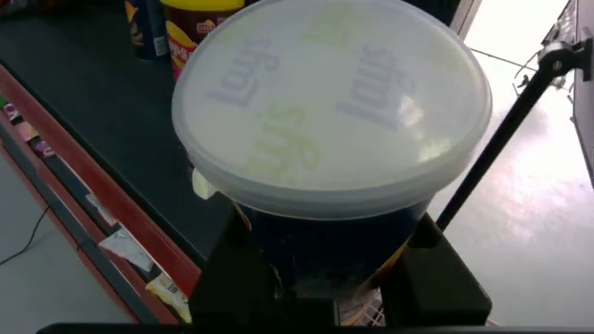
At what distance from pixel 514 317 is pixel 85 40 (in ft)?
5.88

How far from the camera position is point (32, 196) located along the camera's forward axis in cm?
127.2

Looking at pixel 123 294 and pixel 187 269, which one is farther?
pixel 123 294

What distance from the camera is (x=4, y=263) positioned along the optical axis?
1.13 metres

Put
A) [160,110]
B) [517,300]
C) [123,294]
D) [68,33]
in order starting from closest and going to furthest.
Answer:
[160,110] → [68,33] → [123,294] → [517,300]

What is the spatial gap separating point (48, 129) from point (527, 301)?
5.894ft

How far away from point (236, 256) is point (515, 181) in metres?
2.19

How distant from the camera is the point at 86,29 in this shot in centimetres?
65.5

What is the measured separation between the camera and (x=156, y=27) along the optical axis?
1.755 ft

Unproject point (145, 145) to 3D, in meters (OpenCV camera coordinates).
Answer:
(-0.199, -0.032, 0.393)

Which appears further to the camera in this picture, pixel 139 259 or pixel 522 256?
pixel 522 256

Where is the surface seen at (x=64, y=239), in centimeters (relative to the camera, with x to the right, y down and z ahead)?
(-93.2, 27.9, 119.5)

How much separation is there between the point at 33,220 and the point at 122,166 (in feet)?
4.12

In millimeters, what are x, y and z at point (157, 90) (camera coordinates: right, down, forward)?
(-233, -131, 498)

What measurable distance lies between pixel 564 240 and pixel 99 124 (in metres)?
2.07

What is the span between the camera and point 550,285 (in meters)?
1.42

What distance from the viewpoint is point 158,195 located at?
1.102 feet

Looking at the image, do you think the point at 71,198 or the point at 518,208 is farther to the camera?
the point at 518,208

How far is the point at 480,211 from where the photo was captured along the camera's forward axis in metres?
1.68

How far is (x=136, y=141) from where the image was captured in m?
0.40

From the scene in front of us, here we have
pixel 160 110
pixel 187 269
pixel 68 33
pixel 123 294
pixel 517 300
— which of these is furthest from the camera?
pixel 517 300

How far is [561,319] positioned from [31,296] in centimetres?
210.5

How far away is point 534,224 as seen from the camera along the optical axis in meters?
1.63
